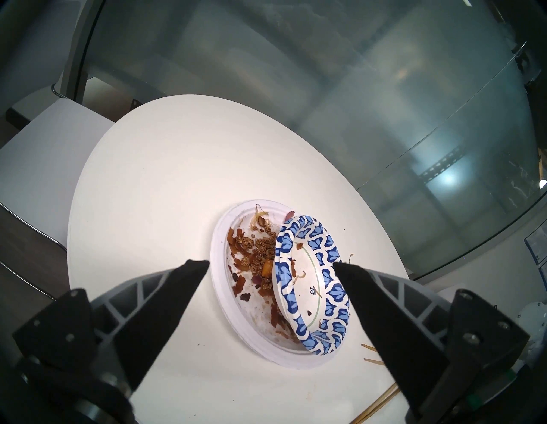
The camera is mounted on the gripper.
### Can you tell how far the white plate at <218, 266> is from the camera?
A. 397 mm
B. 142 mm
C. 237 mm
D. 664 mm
C.

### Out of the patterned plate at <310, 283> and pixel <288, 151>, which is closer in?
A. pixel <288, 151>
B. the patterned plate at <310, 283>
B.

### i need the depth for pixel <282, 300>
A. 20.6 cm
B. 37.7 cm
A.

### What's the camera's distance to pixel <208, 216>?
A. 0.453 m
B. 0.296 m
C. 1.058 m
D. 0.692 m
B.

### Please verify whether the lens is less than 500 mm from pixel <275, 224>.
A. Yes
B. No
A.

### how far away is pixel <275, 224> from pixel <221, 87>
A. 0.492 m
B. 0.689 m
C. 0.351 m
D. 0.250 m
B.

